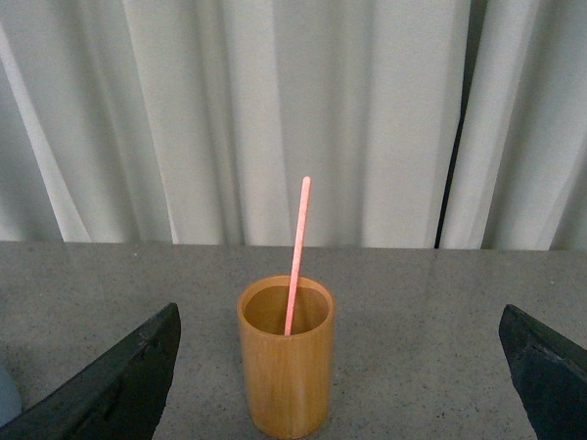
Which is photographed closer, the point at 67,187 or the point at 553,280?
the point at 553,280

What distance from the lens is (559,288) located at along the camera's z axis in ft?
1.764

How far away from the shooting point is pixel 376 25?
1.598 ft

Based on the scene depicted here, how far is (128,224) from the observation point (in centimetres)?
70.2

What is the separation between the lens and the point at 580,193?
0.600m

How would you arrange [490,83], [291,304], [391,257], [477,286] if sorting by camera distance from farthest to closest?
1. [391,257]
2. [477,286]
3. [490,83]
4. [291,304]

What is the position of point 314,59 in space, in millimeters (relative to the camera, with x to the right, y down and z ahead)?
(27, -209, 507)

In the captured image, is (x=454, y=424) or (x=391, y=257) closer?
(x=454, y=424)

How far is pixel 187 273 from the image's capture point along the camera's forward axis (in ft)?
1.949

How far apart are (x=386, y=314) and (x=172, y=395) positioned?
10.75 inches

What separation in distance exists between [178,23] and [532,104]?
1.609 ft

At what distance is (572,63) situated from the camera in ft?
1.600

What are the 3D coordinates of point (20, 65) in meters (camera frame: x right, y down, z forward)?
(-0.361, -0.205, 0.521)

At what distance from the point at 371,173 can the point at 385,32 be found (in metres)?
0.192

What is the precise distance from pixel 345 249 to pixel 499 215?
261 millimetres

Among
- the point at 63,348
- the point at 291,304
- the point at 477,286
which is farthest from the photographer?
the point at 477,286

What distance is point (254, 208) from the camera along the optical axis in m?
0.631

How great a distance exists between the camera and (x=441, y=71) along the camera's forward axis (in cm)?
49.3

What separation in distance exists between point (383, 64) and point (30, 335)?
564mm

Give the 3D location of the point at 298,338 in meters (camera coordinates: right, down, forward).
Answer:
(0.004, 0.090, 0.293)

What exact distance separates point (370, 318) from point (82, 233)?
1.660 ft

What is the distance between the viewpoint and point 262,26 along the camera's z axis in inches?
18.73

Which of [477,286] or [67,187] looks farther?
[67,187]
